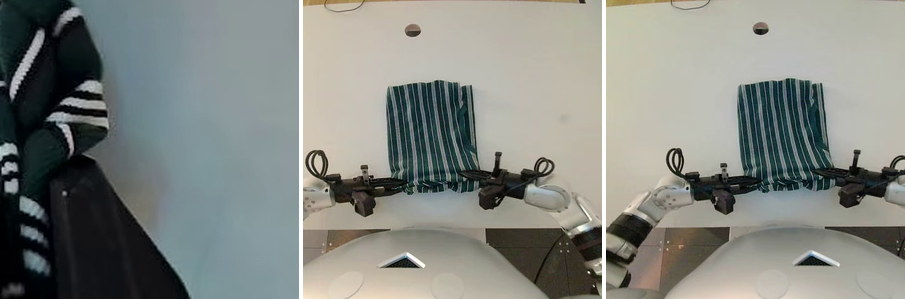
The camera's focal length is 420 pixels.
Between pixel column 109, row 218 and the bunched striped cloth at column 17, row 92, what's the distance? Spell it out.
four centimetres
From this vantage point, how far off is the bunched striped cloth at column 17, row 92? Spell it out.
eight centimetres
Please give distance of pixel column 35, row 53 from pixel column 91, row 126. Spell it out.
two centimetres
How far into the scene is pixel column 35, row 53, counting from the camera? Spell it out.
nine centimetres
What's the distance to pixel column 11, row 179 from the camera position? Spell it out.
seven centimetres
